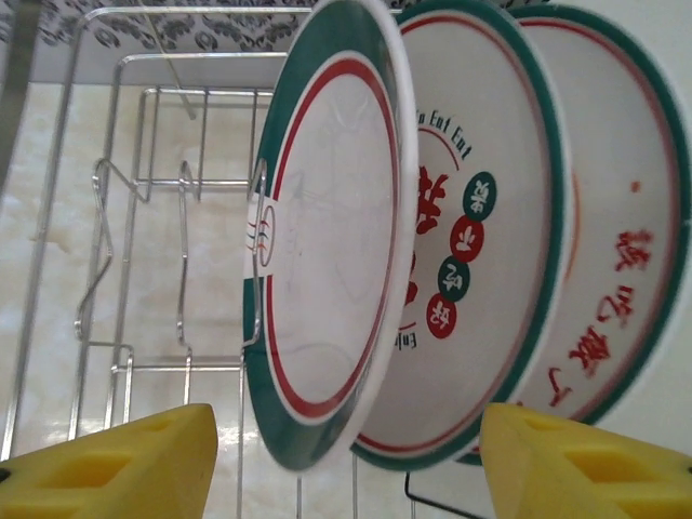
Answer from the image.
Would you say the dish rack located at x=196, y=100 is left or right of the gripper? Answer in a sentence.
Relative to the end effector, the dish rack located at x=196, y=100 falls on the left.

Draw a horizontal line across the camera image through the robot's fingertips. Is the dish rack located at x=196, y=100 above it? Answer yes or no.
Yes.

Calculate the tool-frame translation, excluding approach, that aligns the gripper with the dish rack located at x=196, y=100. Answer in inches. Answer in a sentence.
Move the gripper 4.1 in to the left and 1.9 in up.

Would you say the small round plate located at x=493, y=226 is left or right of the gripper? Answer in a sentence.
Relative to the end effector, the small round plate located at x=493, y=226 falls on the right.

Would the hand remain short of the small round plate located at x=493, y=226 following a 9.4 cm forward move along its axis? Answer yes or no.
no

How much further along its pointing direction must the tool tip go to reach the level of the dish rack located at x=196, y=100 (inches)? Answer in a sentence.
For the fingertips to be even with the dish rack located at x=196, y=100, the arm must advance 9.6 in.

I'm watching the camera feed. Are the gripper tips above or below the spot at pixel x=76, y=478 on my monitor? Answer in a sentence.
The gripper tips appear above the spot at pixel x=76, y=478 in the camera image.

